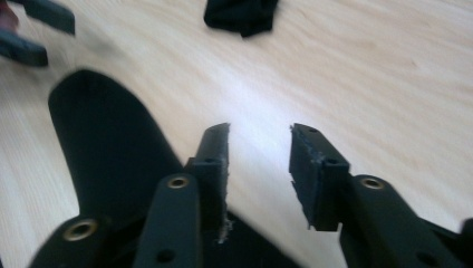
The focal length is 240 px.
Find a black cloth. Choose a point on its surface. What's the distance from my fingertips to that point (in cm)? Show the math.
Where the fingertips would meet: pixel (255, 147), depth ≈ 11.2 cm
Black cloth: pixel (240, 16), depth ≈ 25.2 cm
Ahead = object depth − fingertip depth = 25.2 − 11.2 = 14.0 cm
Right of the fingertips ≈ -0.4 cm
Down from the fingertips ≈ -12.9 cm
Straight-line distance = √(ahead² + right² + down²) = √(14.0² + (-0.4)² + (-12.9)²) = 19.0 cm
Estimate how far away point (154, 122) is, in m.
0.216
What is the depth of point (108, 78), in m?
0.246
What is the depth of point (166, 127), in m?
0.212
